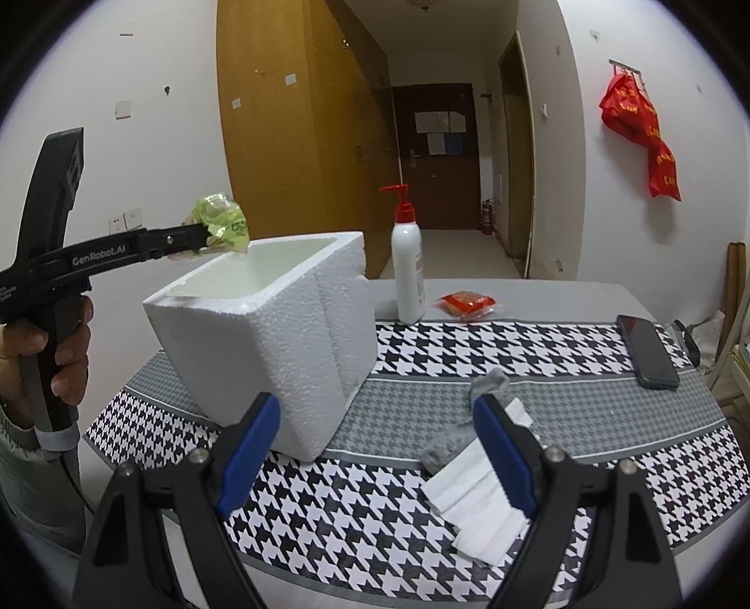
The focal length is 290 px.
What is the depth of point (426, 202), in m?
3.605
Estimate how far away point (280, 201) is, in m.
1.424
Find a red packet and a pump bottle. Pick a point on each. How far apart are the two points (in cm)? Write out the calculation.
Red packet: at (467, 302), depth ~ 41.6 cm
Pump bottle: at (408, 281), depth ~ 39.1 cm
Offset across the image ~ 9.6 cm
Depth offset = 41.6 - 39.1 = 2.5 cm
Distance = sqrt(offset across the image**2 + depth offset**2) = sqrt(9.6**2 + 2.5**2) = 9.9 cm
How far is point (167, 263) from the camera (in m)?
1.052
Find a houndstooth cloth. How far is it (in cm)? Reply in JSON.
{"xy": [516, 347], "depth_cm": 34.6}
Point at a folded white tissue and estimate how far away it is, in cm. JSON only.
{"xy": [478, 506], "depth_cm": 17.6}
